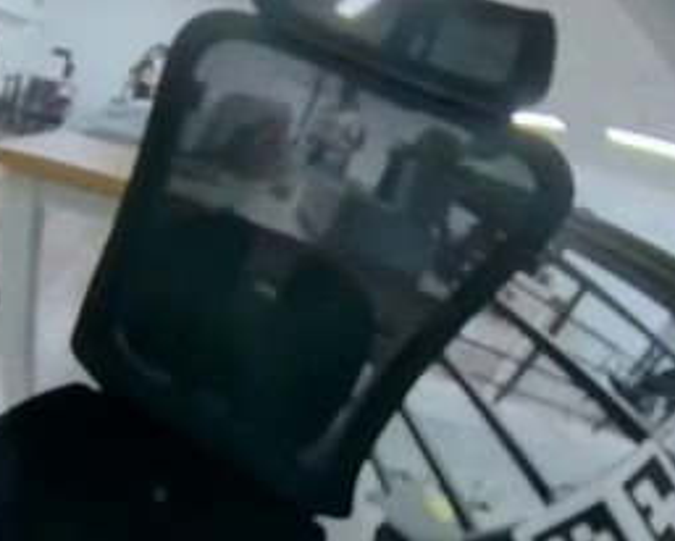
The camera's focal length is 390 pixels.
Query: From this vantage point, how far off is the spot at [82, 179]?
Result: Depth: 0.496 meters.
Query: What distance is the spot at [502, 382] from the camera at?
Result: 2.360 meters from the camera.
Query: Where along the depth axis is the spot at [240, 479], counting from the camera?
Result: Estimated at 0.483 meters.
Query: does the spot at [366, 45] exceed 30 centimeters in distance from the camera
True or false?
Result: True
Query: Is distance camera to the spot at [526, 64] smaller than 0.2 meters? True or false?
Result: False
